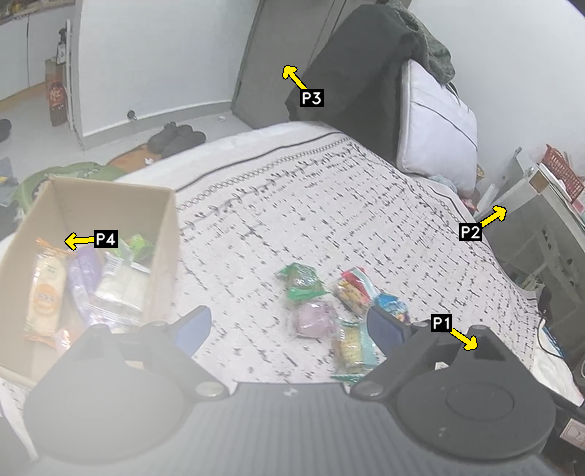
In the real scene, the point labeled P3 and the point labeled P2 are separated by 1136 millimeters, point to point.
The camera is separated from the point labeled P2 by 496 millimeters.
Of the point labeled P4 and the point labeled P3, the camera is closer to the point labeled P4.
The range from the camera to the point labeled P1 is 71 millimeters.
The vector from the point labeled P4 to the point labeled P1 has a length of 375 millimeters.
